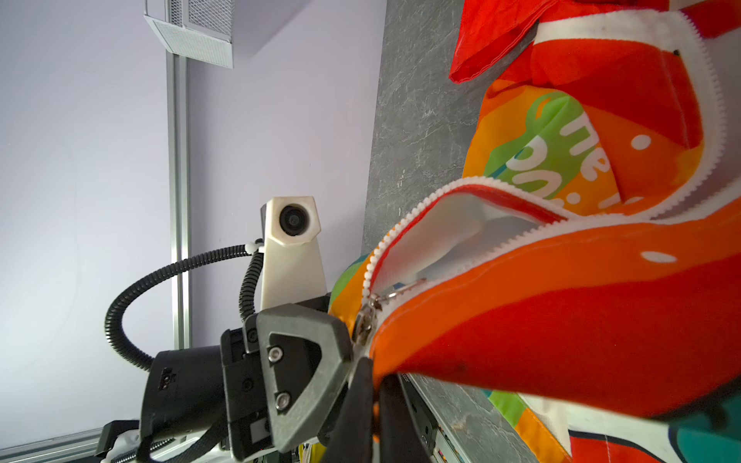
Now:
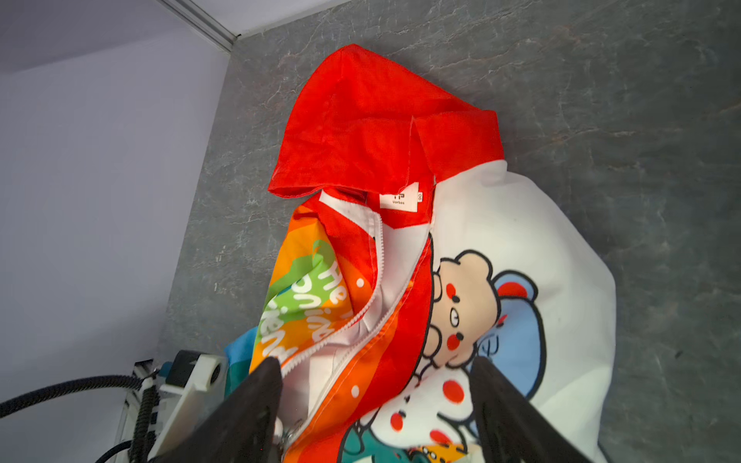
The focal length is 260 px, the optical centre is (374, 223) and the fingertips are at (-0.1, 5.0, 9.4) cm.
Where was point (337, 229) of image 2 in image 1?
[577, 68]
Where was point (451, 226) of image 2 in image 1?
out of view
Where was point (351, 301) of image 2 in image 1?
[616, 180]
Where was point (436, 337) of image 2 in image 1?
out of view
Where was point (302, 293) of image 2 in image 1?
[528, 170]
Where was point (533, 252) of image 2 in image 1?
out of view
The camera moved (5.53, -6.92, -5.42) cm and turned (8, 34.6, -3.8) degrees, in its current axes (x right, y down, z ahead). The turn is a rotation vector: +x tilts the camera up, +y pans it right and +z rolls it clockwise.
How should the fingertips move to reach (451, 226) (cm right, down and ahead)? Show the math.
In image 1: out of view, so can't triangulate
Depth ≈ 21.4 cm
Right of the camera = (x − centre x) × depth ÷ focal length = (451 − 374) × 21.4 ÷ 260 = 6.3 cm
Down from the camera = (y − centre y) × depth ÷ focal length = (226 − 223) × 21.4 ÷ 260 = 0.2 cm
Offset = (right, down, depth) − fingertips = (6.3, 0.2, 21.4) − (-0.1, 5.0, 9.4) = (6.4, -4.8, 12.0) cm
Between the fingers? no
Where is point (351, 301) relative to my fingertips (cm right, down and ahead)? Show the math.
In image 1: (616, 180)
Lens distortion: small, but non-square pixels can throw off triangulation
Depth ≈ 25.9 cm
Right of the camera ≈ -2.3 cm
Down from the camera ≈ 7.3 cm
Offset = (right, down, depth) − fingertips = (-2.3, 7.3, 25.9) − (-0.1, 5.0, 9.4) = (-2.2, 2.3, 16.5) cm
Between the fingers? no
